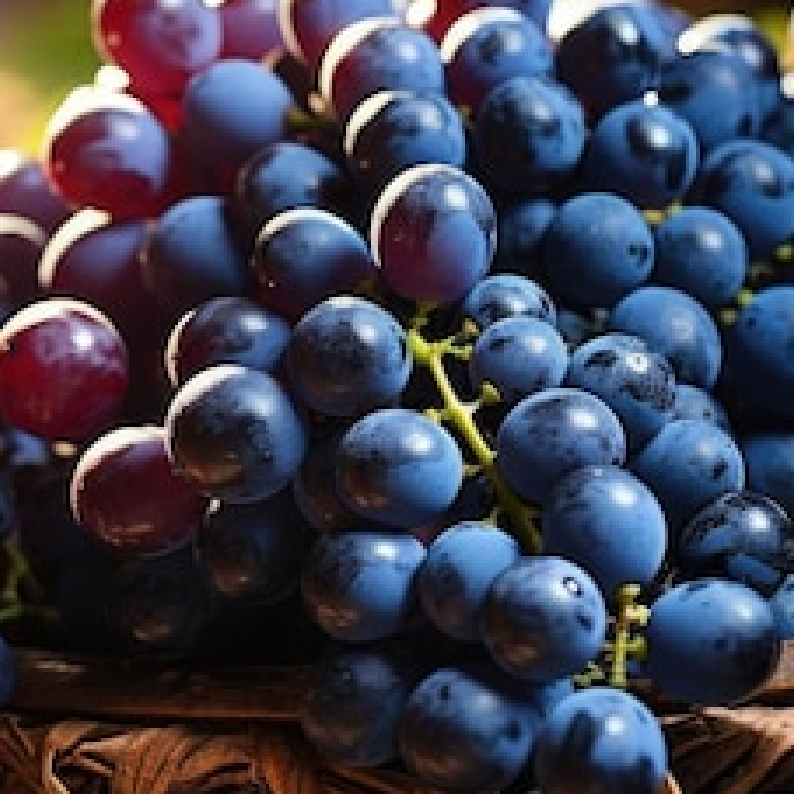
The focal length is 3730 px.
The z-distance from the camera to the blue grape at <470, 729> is forty-two centimetres.
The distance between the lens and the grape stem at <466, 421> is forty-four centimetres.
